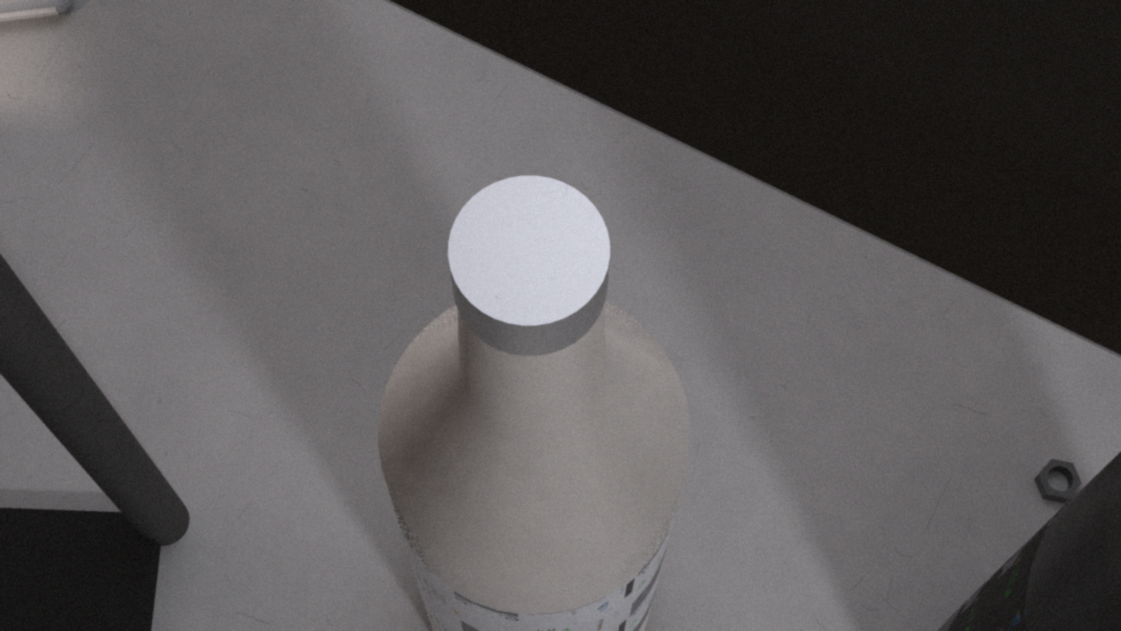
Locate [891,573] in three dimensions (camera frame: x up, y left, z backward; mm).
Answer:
(-87, -112, -628)

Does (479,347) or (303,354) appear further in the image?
(303,354)

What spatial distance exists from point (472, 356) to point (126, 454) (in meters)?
0.205

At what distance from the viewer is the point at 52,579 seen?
615mm

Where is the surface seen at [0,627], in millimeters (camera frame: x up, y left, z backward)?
(-102, 184, -609)

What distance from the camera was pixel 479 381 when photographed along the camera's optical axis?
0.381 m

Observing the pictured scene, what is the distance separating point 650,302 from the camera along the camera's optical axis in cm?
66.1

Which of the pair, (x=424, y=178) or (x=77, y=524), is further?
(x=424, y=178)

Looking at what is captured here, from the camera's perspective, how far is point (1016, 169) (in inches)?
42.95

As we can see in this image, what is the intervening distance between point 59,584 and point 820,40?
0.612m

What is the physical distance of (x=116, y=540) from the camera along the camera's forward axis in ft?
2.033

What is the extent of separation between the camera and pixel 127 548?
0.619 meters

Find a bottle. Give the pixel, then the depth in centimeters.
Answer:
(534, 428), 39.5 centimeters

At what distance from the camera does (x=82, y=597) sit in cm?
61.3

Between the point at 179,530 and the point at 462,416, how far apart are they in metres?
0.249

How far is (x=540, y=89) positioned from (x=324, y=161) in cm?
8.4

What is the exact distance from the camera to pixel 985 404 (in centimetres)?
64.9

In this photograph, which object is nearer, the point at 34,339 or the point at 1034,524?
the point at 34,339
